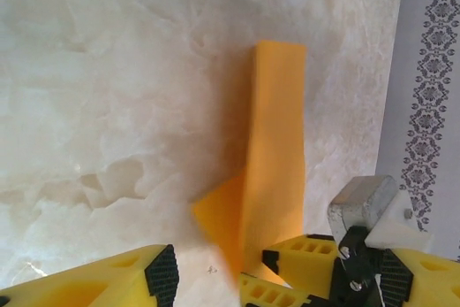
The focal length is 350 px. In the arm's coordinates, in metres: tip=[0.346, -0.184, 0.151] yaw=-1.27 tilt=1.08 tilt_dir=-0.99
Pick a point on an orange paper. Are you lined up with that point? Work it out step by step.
Orange paper: at (275, 143)
Where the gripper would land if lowered straight down: (24, 178)
Gap right in the picture ≈ 0.177 m
Gap up in the picture ≈ -0.014 m (as if seen from straight overhead; perspective puts the point's pixel above the landing spot)
Picture right, in the arm's axes = (cos(yaw), sin(yaw)) = (cos(-1.27), sin(-1.27)) = (0.296, -0.955)
Picture up, in the arm's axes = (-sin(yaw), cos(yaw)) = (0.955, 0.296)
Move = gap right × picture right + gap up × picture up = 0.177 × (0.296, -0.955) + (-0.014) × (0.955, 0.296) = (0.039, -0.173) m
Goal = tip + move = (0.346, -0.184) + (0.039, -0.173) = (0.385, -0.357) m
Length of the move = √(0.039² + (-0.173)²) = 0.177 m
Lined up (within 0.02 m)? 0.177 ≥ 0.02, so no
